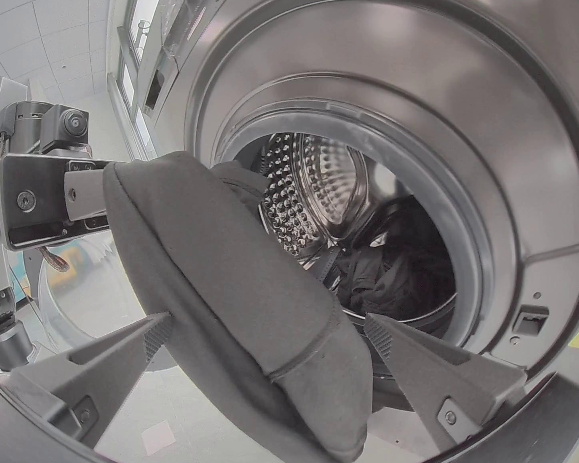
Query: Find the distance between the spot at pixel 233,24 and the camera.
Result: 10.4 cm
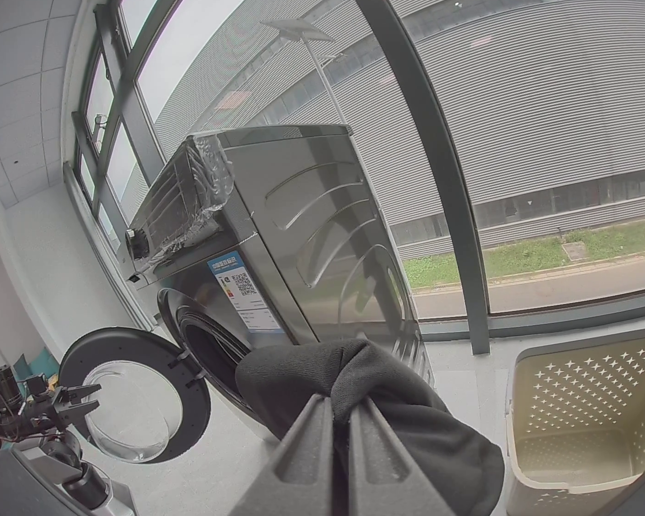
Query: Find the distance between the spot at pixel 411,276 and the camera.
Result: 83.1 cm
